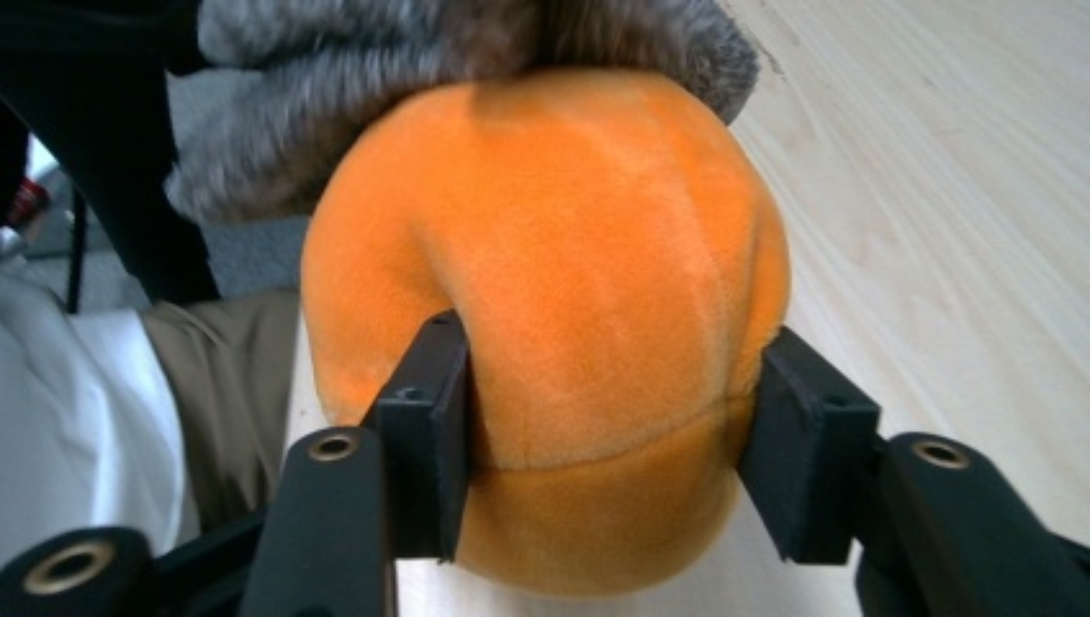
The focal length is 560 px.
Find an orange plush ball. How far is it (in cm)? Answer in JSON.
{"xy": [566, 296], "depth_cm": 7.7}
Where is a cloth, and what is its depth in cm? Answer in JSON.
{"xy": [386, 65], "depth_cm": 11.0}
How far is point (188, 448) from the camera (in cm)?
27.9
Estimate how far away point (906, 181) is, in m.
0.271
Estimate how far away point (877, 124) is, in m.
0.298
